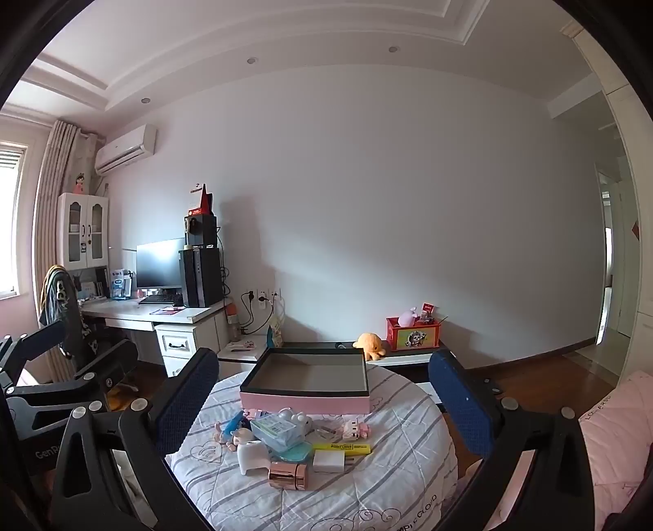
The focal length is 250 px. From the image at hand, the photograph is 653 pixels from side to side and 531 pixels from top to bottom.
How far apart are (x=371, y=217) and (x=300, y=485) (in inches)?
62.43

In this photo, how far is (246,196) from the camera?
66.17 inches

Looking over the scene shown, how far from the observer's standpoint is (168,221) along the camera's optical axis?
174.6 centimetres

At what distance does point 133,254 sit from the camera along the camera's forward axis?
5.928 feet

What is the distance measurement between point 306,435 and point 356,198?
1.51 m

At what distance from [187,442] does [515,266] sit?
2225mm

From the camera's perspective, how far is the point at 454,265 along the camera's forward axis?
1623 mm

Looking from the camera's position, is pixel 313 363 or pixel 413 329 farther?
pixel 413 329

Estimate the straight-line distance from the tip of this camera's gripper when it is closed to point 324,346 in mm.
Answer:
1546

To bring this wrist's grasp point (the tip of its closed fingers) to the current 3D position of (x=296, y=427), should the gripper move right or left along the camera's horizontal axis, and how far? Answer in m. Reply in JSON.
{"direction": "left", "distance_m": 0.041}

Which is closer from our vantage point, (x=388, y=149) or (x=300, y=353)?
(x=300, y=353)

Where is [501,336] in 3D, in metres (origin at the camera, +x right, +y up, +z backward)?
(1.477, -0.464, -1.641)

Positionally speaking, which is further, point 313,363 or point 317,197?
point 317,197

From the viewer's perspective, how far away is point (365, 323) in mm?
1704

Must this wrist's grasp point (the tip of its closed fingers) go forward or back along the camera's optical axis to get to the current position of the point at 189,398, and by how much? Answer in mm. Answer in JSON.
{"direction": "back", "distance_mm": 46}

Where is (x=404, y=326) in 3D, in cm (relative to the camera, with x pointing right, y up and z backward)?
(52.2, -28.9, -150.7)

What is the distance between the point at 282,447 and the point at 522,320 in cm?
217.9

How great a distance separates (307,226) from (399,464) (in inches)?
60.06

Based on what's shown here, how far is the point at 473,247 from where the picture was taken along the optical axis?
1600 millimetres

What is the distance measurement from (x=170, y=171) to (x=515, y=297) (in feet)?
9.99

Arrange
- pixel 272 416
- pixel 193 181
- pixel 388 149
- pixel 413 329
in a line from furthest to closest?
pixel 193 181 > pixel 388 149 > pixel 413 329 > pixel 272 416

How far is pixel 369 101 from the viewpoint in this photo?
1549mm

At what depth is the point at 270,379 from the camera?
2.050 ft

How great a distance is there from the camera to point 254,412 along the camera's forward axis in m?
0.42

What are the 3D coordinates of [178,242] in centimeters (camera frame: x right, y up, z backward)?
(-103.0, 26.7, -158.9)

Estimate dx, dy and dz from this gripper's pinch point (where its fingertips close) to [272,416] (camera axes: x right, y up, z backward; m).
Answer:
(-0.091, -0.210, -0.274)

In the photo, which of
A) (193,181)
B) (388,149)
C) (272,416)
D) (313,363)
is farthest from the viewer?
(193,181)
